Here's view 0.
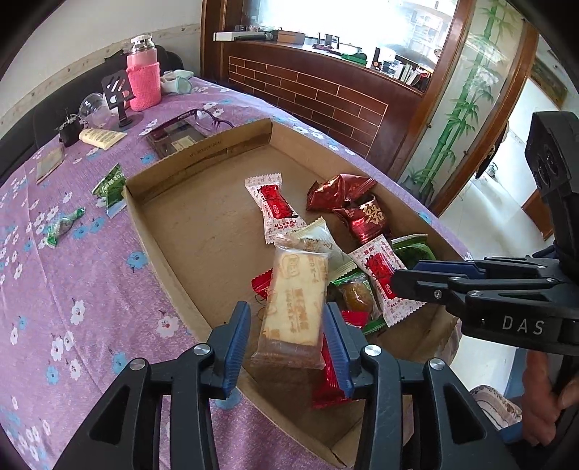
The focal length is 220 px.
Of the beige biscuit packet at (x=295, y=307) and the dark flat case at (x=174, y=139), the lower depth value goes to the beige biscuit packet.
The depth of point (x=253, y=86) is 934 mm.
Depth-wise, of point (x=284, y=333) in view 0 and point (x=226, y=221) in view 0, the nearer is point (x=284, y=333) in view 0.
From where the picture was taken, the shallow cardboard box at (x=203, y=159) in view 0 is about 235 mm away.
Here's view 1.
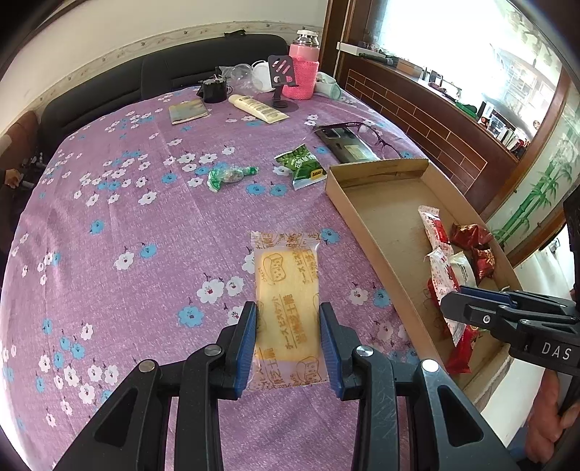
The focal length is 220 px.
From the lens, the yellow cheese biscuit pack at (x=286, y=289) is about 123 mm away.
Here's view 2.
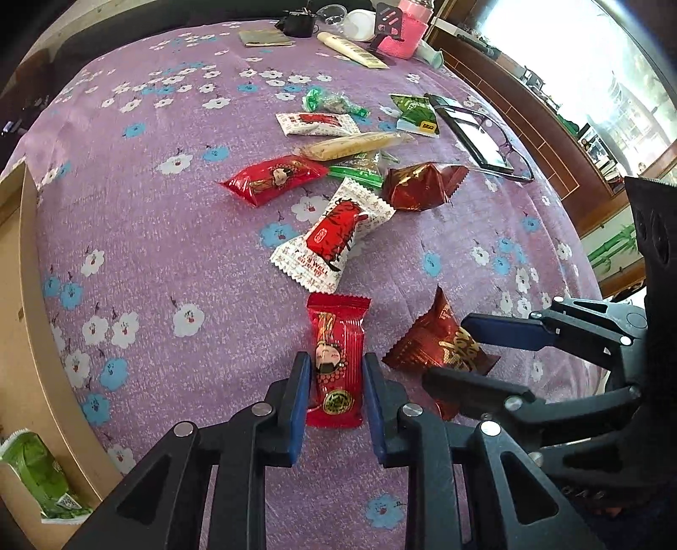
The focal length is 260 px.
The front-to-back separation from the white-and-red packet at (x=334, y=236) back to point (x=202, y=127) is 31 mm.
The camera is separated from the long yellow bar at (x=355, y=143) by 165 mm.
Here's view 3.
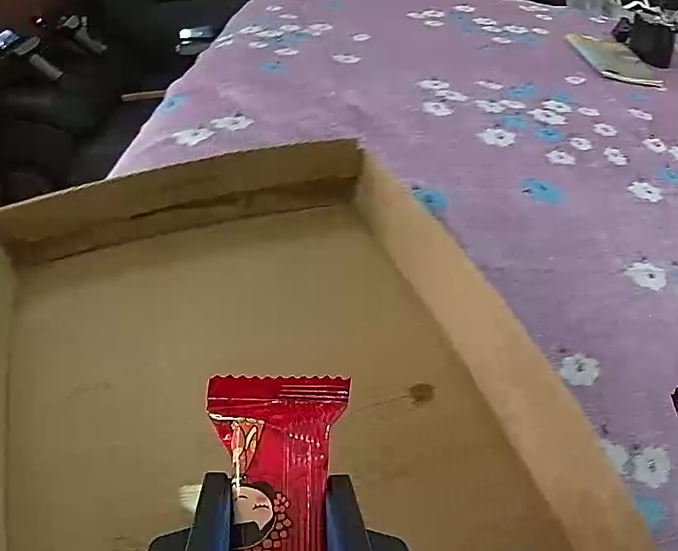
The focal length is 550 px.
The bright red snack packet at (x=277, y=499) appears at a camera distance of 105 mm.
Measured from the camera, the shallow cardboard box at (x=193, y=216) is 284 mm away.
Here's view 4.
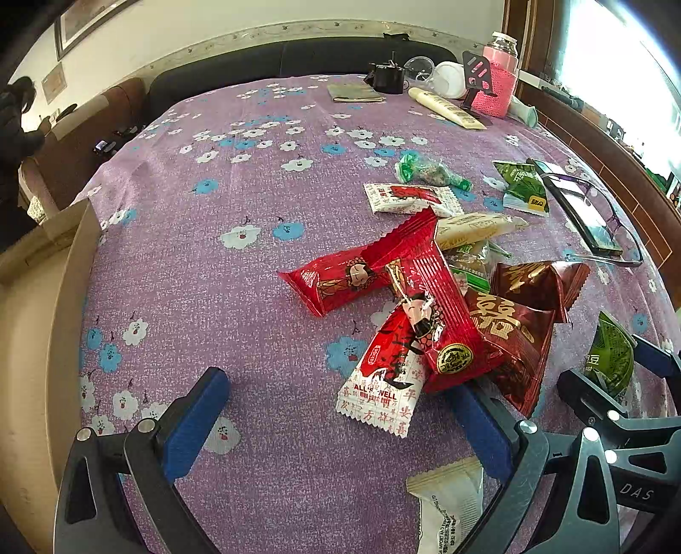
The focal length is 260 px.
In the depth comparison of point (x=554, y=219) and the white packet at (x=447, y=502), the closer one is the white packet at (x=447, y=502).
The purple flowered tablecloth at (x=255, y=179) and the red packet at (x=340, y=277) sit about 138 mm from each other.
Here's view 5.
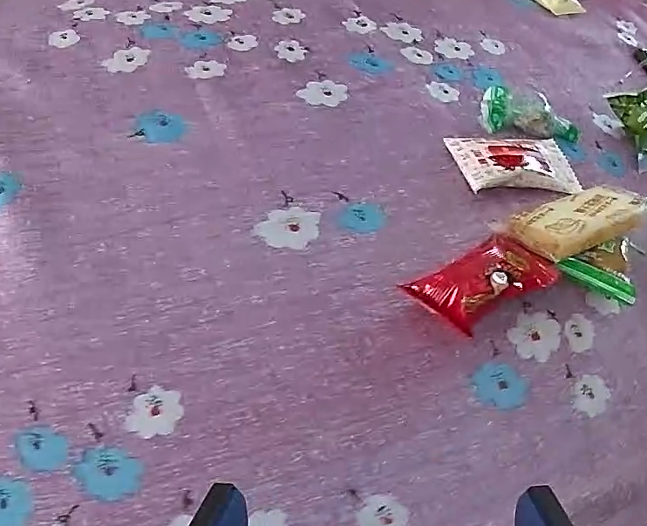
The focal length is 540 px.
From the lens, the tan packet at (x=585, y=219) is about 225 mm away.
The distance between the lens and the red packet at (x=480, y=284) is 199 mm.
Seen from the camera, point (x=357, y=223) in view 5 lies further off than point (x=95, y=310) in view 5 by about 39 mm.
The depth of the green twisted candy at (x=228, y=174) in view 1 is 262 mm.
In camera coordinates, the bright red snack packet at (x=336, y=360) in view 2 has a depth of 115 mm.
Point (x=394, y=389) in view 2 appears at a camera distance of 90 mm.
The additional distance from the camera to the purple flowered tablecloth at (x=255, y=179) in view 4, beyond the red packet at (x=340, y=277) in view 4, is 78 mm.
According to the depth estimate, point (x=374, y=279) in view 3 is 266 mm from the camera.
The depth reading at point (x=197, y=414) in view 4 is 79 mm.
